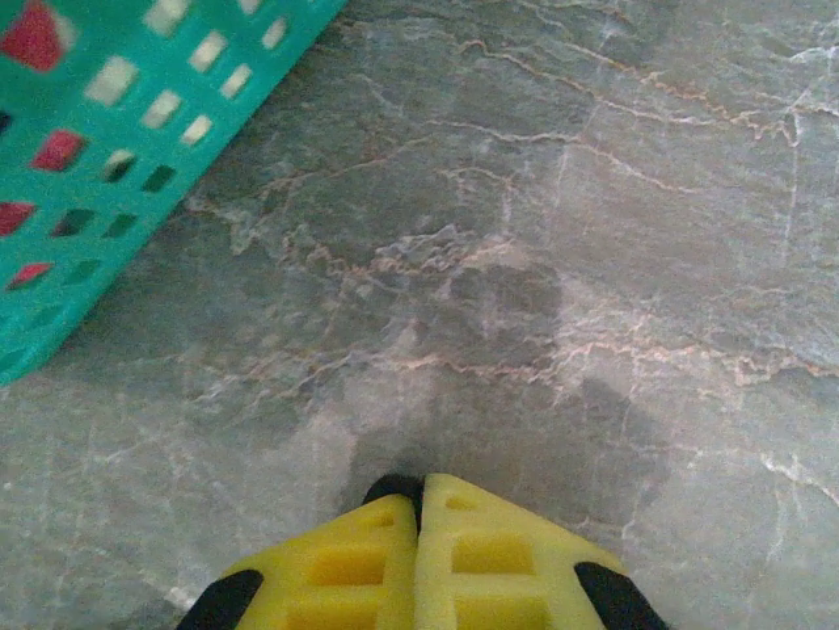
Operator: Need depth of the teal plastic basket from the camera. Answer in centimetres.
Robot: Approx. 6.3 cm.
